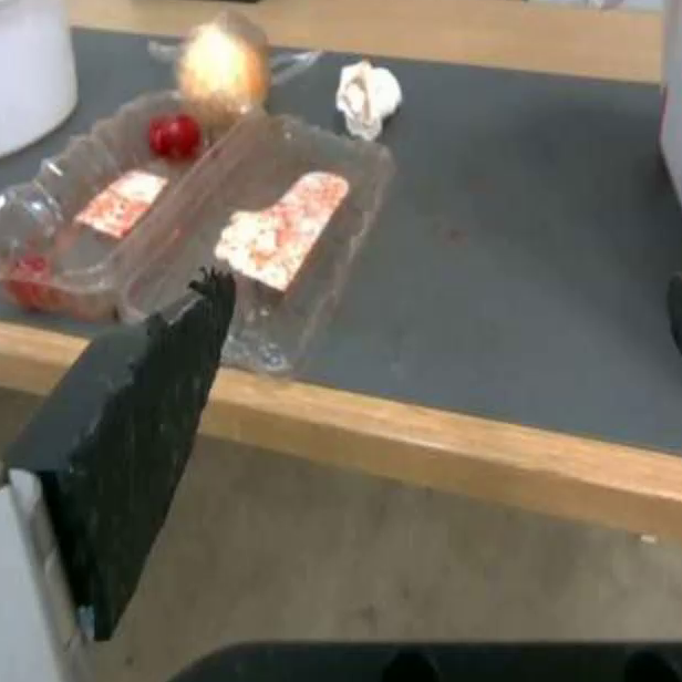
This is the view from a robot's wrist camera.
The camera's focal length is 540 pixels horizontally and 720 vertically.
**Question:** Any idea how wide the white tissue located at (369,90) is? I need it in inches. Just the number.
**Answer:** 2.1

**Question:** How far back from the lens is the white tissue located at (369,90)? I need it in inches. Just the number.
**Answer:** 17.8

